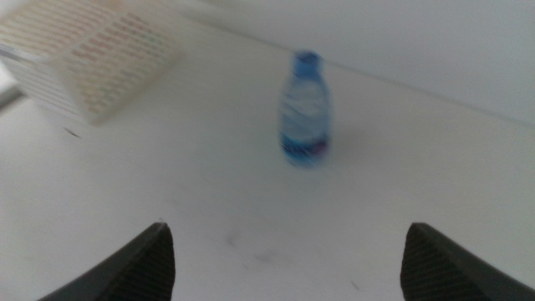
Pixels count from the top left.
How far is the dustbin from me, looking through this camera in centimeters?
56.3
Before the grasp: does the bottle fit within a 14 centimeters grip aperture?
yep
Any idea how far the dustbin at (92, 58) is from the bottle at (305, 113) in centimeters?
33.9
